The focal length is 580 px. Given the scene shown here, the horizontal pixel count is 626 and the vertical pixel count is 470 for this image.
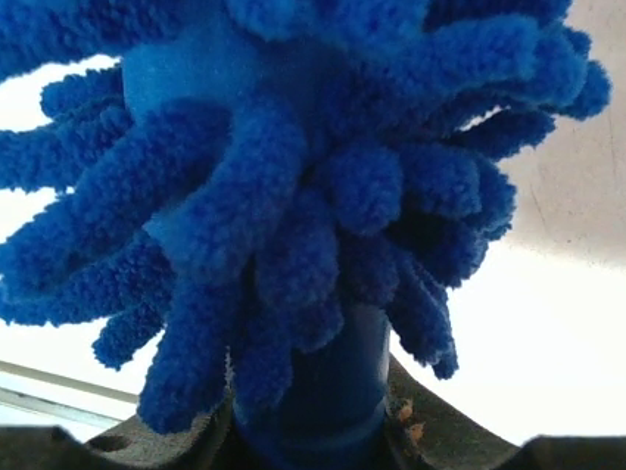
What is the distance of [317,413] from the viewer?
0.09m

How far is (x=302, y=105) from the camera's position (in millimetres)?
72

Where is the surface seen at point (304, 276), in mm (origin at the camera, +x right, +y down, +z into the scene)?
(-1, 5, 67)

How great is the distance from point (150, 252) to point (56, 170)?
1.6cm

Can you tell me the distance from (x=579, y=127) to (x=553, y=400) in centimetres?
10.4

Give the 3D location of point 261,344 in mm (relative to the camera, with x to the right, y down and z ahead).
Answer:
(-7, 14, 74)

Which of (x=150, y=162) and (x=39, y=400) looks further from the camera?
(x=39, y=400)

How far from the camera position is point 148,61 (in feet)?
0.24

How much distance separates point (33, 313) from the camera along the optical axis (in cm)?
7.5

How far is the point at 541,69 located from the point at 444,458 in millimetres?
49

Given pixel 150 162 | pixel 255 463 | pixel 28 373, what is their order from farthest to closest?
pixel 28 373, pixel 255 463, pixel 150 162

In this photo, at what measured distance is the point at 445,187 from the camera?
0.247ft

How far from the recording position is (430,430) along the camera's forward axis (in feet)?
0.27

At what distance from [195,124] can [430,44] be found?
1.15 inches

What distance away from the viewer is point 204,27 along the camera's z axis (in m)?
0.07

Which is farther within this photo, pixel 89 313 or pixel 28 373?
pixel 28 373

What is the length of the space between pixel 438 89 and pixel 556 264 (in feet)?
0.53

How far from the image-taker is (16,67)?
64 millimetres

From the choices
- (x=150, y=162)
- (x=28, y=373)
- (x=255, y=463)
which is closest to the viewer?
(x=150, y=162)

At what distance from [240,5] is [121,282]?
38 millimetres

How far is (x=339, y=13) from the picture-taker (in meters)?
0.07

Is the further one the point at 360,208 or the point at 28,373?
the point at 28,373

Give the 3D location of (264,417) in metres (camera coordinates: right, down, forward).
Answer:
(-0.007, 0.028, 0.086)
